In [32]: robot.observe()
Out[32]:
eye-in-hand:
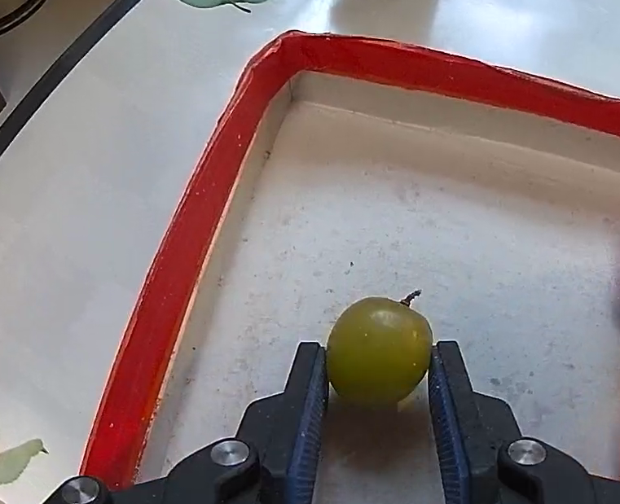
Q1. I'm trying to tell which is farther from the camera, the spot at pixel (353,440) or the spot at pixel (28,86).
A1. I'd go with the spot at pixel (28,86).

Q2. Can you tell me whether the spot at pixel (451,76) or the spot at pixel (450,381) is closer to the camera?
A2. The spot at pixel (450,381) is nearer the lens.

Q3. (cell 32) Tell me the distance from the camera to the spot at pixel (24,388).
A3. Close to 12.8 cm.

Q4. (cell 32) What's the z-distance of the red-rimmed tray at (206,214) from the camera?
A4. 13.4 cm.

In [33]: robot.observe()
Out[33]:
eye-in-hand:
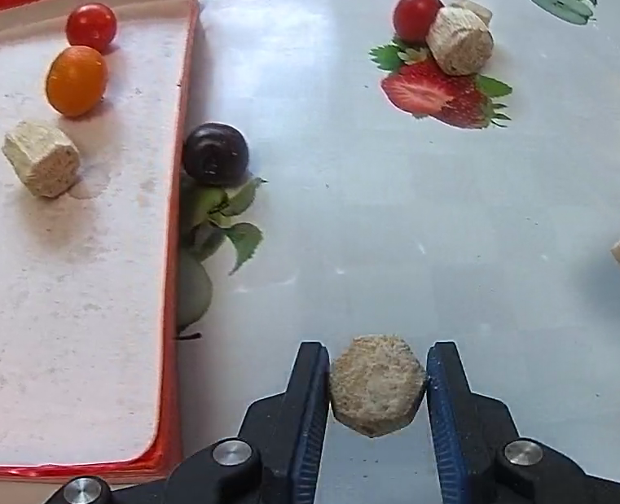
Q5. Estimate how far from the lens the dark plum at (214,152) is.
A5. Depth: 19.5 cm.

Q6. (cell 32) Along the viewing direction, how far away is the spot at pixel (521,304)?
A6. That's 14.0 cm.

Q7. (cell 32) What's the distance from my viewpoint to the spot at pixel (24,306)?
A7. Close to 13.5 cm.

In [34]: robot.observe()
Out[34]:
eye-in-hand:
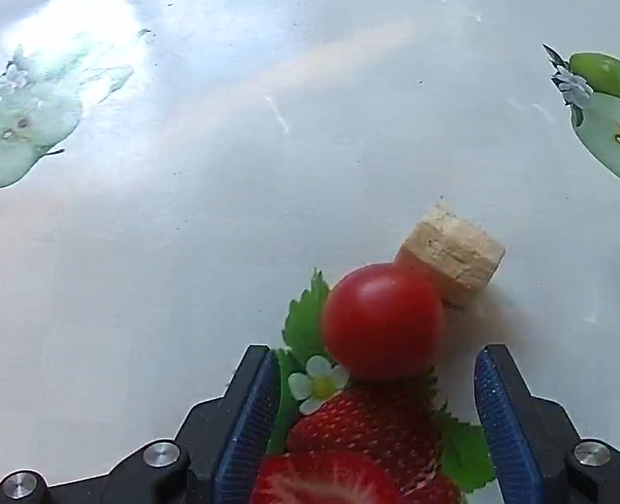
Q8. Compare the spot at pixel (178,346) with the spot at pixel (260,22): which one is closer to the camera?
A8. The spot at pixel (178,346), I think.

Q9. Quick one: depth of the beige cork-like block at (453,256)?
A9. Depth: 13.4 cm.

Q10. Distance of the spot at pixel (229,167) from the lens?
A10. Its depth is about 17.4 cm.

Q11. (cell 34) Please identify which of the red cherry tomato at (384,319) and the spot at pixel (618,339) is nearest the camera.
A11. The red cherry tomato at (384,319) sits closer.

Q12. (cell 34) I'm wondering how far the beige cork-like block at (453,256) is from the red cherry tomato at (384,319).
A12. Around 2.9 cm.

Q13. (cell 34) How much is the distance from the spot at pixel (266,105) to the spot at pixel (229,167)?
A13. Best guess: 3.3 cm.

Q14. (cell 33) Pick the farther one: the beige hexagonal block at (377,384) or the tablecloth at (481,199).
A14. The tablecloth.

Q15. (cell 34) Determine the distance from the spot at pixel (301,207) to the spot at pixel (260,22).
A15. roughly 10.6 cm

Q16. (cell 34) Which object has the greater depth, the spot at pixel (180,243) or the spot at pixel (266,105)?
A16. I think the spot at pixel (266,105).

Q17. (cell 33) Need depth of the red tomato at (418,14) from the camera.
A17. Roughly 25.4 cm.

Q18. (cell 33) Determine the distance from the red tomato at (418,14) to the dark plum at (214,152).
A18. About 14.7 cm.

